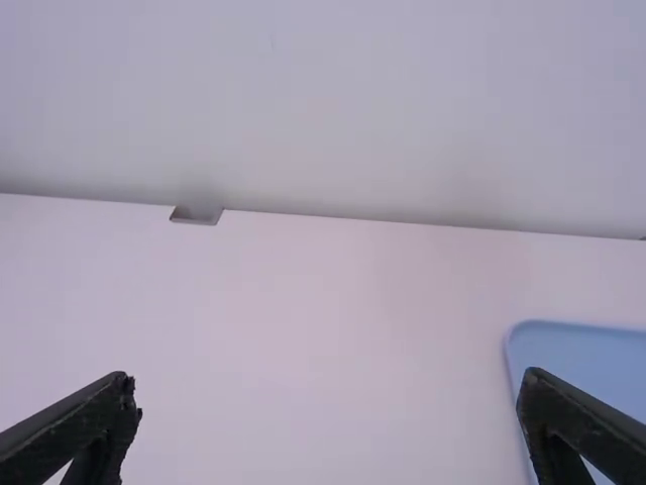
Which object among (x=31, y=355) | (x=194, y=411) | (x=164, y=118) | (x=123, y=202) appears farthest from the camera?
(x=123, y=202)

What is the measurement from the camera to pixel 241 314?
1.309ft

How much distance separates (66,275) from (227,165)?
0.221 m

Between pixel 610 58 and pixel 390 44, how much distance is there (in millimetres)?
196

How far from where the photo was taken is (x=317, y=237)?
475mm

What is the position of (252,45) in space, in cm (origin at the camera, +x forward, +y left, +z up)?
(38.5, 7.0, 19.7)

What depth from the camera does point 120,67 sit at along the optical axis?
41.9 centimetres

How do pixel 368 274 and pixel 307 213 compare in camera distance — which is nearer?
pixel 368 274

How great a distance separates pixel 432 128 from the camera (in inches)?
16.58

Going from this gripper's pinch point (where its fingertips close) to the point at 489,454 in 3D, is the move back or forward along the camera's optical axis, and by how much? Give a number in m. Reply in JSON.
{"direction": "forward", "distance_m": 0.208}

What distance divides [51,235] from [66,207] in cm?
5.6

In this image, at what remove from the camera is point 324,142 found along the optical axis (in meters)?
0.451

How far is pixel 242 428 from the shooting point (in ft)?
1.049

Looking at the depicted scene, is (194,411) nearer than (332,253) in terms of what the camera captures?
Yes

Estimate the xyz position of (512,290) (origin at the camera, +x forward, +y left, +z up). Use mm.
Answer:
(415, -198, -45)

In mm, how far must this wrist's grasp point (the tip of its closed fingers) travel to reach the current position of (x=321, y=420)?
253

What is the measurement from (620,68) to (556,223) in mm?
187

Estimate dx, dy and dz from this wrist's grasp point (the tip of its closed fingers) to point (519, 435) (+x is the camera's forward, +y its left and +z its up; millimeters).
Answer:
(217, -155, -115)

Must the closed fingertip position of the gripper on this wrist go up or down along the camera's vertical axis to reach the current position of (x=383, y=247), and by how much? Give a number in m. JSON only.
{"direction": "up", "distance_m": 0.035}

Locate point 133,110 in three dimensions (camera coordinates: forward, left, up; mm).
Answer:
(455, 221, 158)

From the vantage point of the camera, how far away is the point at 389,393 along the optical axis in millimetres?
339

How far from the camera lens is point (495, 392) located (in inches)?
13.27

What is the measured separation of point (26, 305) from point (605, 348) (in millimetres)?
575

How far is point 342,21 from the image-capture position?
1.179 ft

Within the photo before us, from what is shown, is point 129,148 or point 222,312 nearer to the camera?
point 222,312

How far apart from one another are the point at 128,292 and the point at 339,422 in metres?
0.260

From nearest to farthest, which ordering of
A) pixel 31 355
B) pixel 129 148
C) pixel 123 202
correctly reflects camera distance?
pixel 31 355 < pixel 129 148 < pixel 123 202
